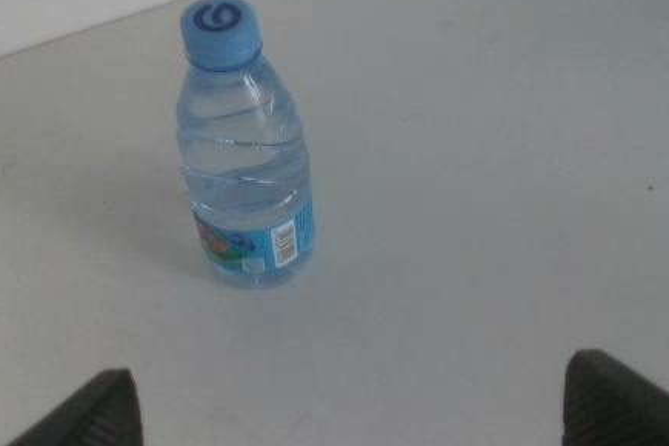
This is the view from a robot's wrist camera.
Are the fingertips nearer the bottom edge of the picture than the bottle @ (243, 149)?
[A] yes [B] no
A

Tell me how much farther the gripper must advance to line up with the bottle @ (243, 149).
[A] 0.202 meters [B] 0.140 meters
A

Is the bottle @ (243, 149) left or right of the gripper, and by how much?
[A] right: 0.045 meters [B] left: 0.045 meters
B

